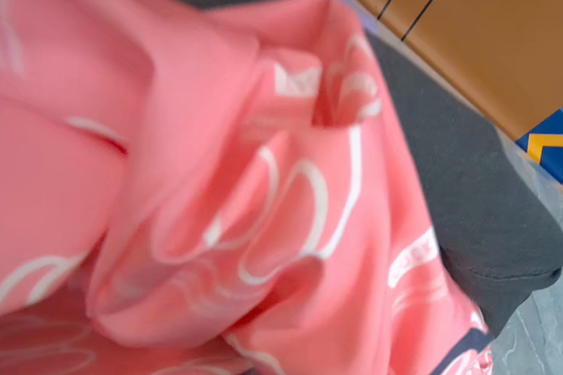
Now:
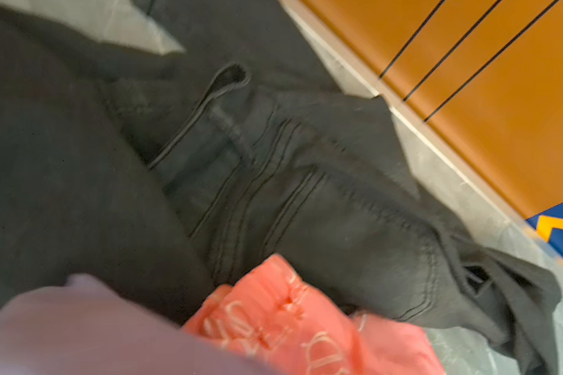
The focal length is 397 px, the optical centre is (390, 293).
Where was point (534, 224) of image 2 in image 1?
[524, 145]
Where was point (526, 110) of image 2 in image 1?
[506, 9]
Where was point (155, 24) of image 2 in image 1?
out of view
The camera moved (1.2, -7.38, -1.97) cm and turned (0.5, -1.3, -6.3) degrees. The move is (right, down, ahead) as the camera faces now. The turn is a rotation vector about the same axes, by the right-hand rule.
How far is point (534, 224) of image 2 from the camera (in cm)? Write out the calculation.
Match in image 1: (524, 145)
Lens distortion: small, but non-square pixels can throw off triangulation
Depth ≈ 58.3 cm
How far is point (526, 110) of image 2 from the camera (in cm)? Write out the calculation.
Match in image 1: (506, 9)
Lens distortion: small, but non-square pixels can throw off triangulation
Depth ≈ 44.6 cm
